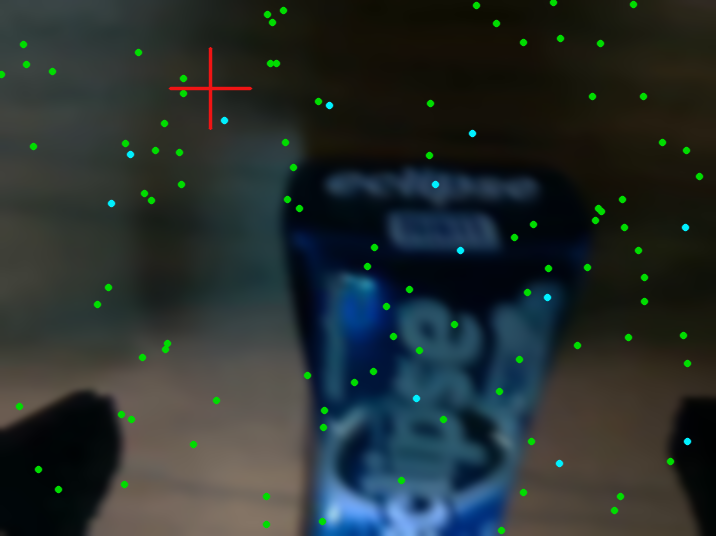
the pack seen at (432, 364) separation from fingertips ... 2.2 cm.
